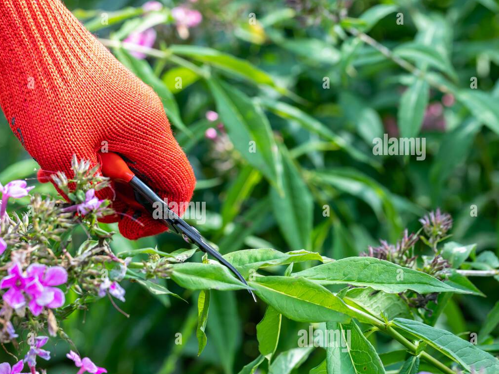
Please give distance of the green leaf at column 374, row 276 from the pruning shears at column 157, row 202. Tell me briefly. Answer: Straight line: 6.0in.
Please give distance of the surface at column 44, row 277 from the surface at column 113, row 151. Tell me briefly. Answer: Straight line: 6.2in.
Please give distance of the surface at column 46, row 135 from the surface at column 160, row 267. Tell me briefly. Answer: Straight line: 5.6in.
How far into the scene is the surface at column 113, row 151, counting from the camera? Tell me briefly. Answer: Around 25.4in.
Compute the depth of the pruning shears in camera coordinates. Answer in a sentence. Answer: It's about 24.3in away.
